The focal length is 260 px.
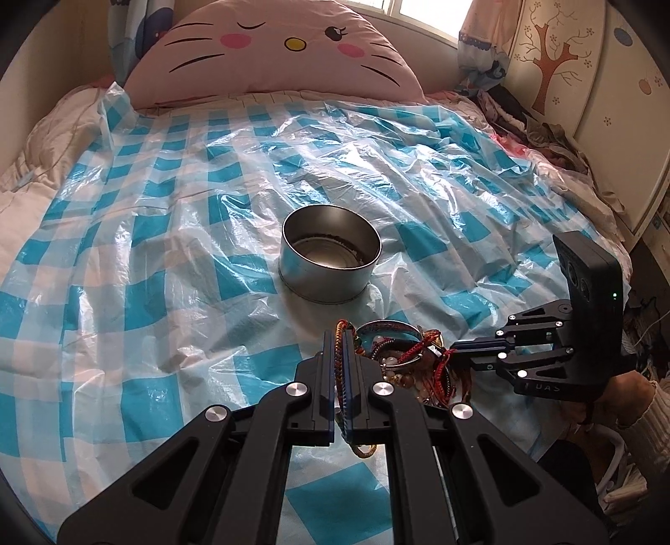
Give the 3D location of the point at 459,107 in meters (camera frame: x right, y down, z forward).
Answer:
(0.600, -0.786, 0.934)

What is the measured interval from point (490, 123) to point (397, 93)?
620 mm

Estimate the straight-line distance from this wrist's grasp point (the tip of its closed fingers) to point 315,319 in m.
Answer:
0.103

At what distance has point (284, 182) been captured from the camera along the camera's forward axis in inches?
14.43

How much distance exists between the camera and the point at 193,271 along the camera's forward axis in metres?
0.227

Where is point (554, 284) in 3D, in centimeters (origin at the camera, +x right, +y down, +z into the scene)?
(33.2, 1.7, 28.1)

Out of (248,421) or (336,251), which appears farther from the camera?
(336,251)

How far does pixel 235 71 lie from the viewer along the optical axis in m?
0.590

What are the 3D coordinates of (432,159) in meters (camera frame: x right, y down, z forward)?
(0.231, -0.263, 0.526)

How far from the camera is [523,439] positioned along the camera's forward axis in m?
0.152

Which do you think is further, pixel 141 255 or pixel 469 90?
pixel 469 90

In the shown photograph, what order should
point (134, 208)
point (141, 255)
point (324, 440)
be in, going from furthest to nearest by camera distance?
1. point (134, 208)
2. point (141, 255)
3. point (324, 440)

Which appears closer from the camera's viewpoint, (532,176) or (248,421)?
(248,421)

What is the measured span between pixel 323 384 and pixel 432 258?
259 millimetres

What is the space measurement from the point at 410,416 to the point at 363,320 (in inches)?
6.98

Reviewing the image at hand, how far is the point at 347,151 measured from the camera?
1.505 feet

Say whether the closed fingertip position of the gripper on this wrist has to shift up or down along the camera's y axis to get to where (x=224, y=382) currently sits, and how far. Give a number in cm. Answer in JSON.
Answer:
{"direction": "down", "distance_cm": 4.3}

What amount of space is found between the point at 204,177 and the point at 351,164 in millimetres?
250

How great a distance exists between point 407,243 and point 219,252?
22.1 cm

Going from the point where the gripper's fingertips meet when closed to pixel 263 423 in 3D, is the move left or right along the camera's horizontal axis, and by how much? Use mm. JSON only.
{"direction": "left", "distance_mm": 20}

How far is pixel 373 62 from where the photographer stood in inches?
27.18

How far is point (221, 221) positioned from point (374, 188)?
23.2 centimetres

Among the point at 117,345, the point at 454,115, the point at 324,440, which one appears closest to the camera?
the point at 324,440

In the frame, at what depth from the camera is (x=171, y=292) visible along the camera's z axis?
210mm

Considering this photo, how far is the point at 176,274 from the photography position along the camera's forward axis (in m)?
0.223

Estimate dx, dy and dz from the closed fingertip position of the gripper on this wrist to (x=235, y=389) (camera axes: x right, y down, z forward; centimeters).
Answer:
(-6.8, 4.6, 2.8)

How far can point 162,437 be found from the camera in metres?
0.124
